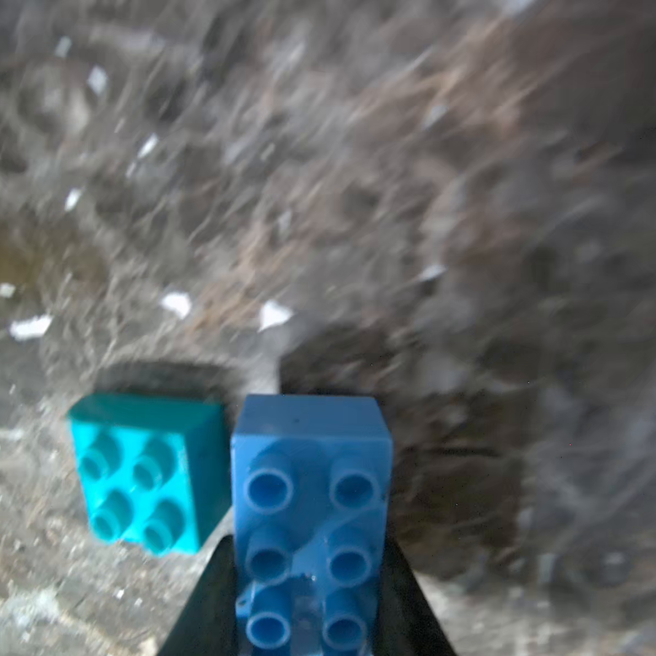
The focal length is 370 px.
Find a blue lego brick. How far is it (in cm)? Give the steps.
Pixel: (310, 446)
Endpoints: (235, 528), (385, 528)
Size in pixels = 385 − 235 = 150 px
Physical size ≈ 3.1 cm
Distance from the camera = focal length × physical size ÷ size in pixels = 370 × 3.1 ÷ 150 = 7.6 cm
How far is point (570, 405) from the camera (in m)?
0.078
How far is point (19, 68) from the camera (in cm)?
9.9
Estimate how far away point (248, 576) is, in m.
0.079
